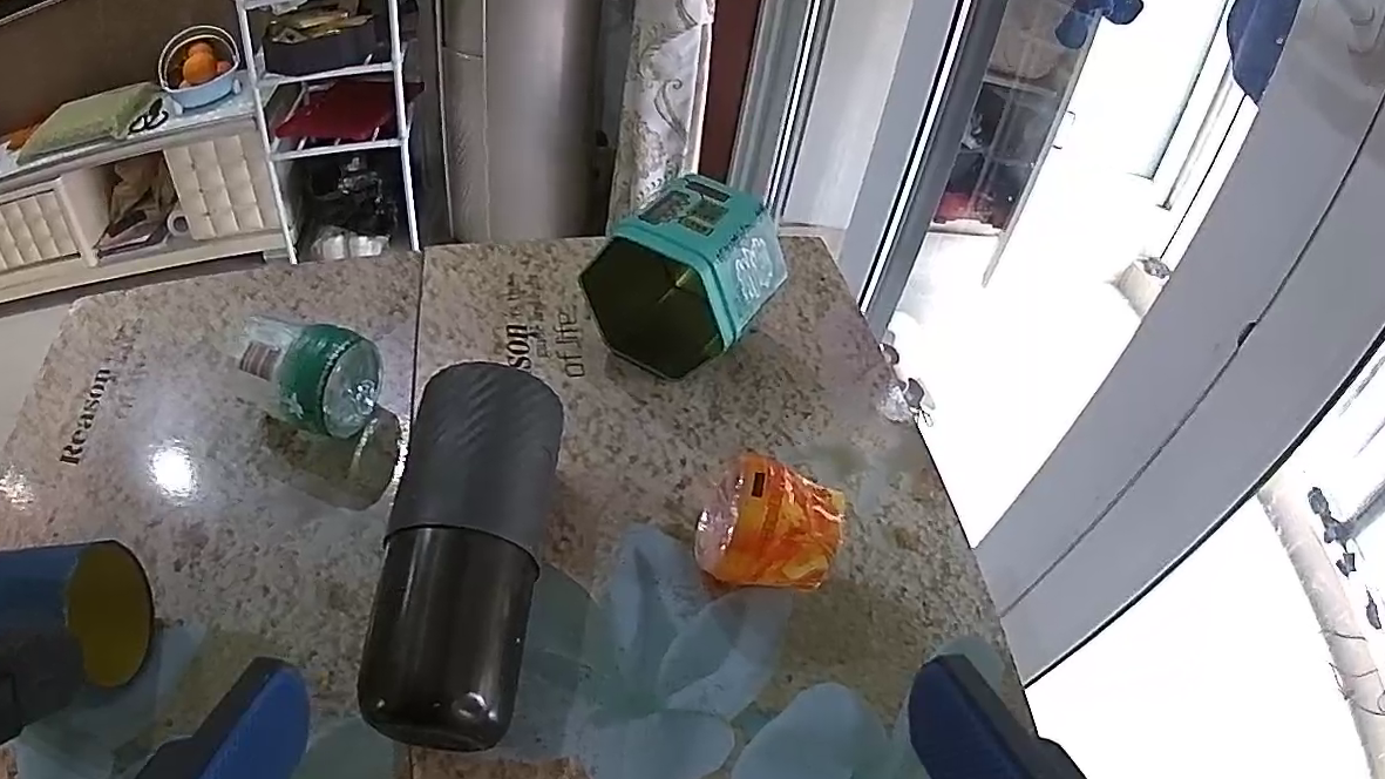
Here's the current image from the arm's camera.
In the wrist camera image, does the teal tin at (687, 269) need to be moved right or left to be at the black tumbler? Left.
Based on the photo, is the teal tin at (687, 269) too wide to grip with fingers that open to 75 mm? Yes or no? Yes.
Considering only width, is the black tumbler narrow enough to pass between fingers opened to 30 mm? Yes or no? No.
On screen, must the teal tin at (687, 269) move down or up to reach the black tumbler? Down.
